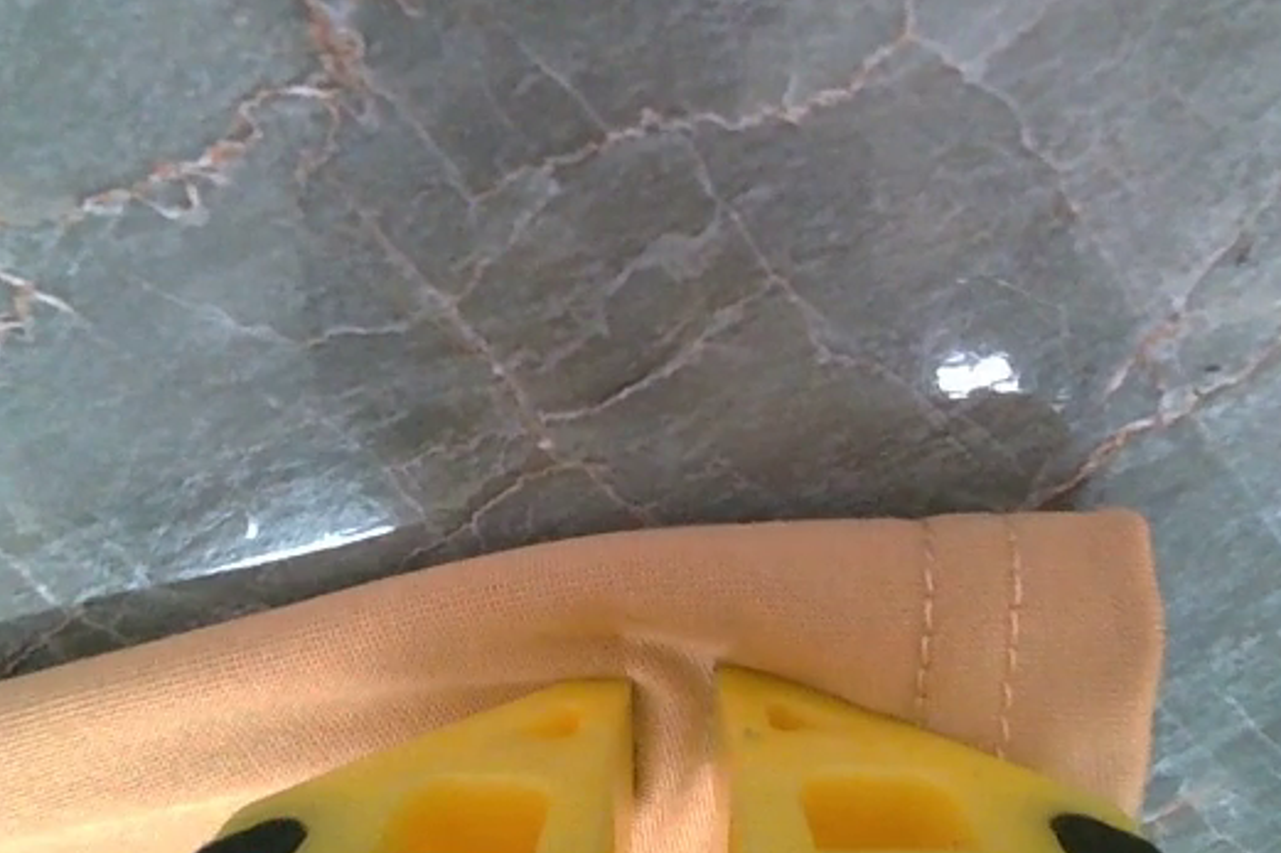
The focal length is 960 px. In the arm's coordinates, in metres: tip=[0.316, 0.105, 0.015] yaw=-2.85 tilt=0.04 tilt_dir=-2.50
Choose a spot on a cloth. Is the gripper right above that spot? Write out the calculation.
Cloth: pixel (43, 800)
Spot straight below the gripper: (677, 712)
Gap right in the image ≈ -0.057 m
Gap up in the image ≈ -0.002 m
Image right, in the arm's axes = (cos(yaw), sin(yaw)) = (cos(-2.85), sin(-2.85)) = (-0.958, -0.287)
Image up, in the arm's axes = (-sin(yaw), cos(yaw)) = (0.287, -0.958)
Move = gap right × image right + gap up × image up = -0.057 × (-0.958, -0.287) + (-0.002) × (0.287, -0.958) = (0.054, 0.018) m
New position = tip + move = (0.316, 0.105) + (0.054, 0.018) = (0.370, 0.123) m
Distance to move = √(0.054² + 0.018²) = 0.057 m
Lined up (within 0.02 m)? 0.057 ≥ 0.02, so no
